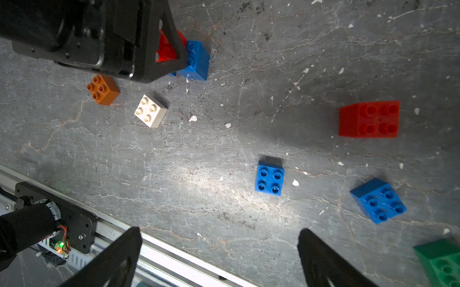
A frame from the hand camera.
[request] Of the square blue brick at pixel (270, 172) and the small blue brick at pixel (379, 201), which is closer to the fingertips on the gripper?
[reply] square blue brick
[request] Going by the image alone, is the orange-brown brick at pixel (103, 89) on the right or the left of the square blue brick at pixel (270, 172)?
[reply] left
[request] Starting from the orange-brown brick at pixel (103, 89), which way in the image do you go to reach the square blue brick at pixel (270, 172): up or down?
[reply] down
